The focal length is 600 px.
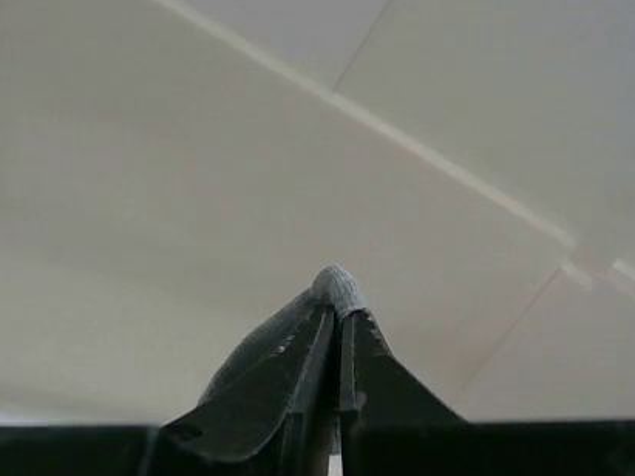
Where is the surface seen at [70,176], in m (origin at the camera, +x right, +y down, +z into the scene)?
(-0.260, -0.064, 0.653)

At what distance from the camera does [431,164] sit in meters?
0.802

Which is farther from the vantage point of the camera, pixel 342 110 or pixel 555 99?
pixel 555 99

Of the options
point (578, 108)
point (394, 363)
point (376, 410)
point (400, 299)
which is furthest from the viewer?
point (400, 299)

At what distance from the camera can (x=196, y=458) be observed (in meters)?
0.043

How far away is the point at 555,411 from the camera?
0.942 metres

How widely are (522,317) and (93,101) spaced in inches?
30.65

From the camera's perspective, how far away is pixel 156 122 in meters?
0.650

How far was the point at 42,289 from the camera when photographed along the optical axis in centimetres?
71.6

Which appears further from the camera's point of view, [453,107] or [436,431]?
[453,107]

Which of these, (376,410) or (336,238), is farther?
(336,238)

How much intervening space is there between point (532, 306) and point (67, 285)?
74.4 centimetres

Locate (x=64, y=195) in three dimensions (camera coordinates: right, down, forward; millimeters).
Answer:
(-270, -45, 662)

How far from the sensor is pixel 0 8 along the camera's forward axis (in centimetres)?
55.1

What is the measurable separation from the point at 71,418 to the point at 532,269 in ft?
2.416

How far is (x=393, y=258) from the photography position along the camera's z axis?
0.871 m

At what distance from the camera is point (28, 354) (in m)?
0.759

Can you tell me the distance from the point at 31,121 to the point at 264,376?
0.596 metres

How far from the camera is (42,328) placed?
2.442 feet

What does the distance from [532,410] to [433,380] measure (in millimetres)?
178

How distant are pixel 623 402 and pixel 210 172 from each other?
2.217 ft

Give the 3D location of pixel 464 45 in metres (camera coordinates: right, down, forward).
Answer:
(0.180, -0.235, 0.731)

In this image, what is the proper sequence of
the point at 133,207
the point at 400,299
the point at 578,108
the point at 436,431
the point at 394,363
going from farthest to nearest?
the point at 400,299
the point at 578,108
the point at 133,207
the point at 394,363
the point at 436,431
